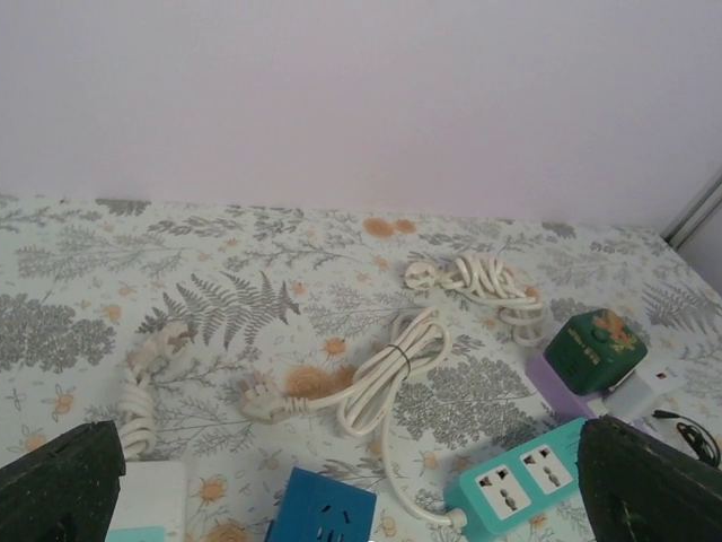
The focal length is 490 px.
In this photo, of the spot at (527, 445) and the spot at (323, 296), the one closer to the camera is the spot at (527, 445).
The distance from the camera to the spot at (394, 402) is 44.9 centimetres.
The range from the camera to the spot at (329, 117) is 54.1 centimetres.
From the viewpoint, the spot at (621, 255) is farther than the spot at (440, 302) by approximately 18.0 centimetres.
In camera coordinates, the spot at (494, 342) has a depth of 53.9 centimetres.
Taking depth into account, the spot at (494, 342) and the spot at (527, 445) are 14.1 centimetres apart.
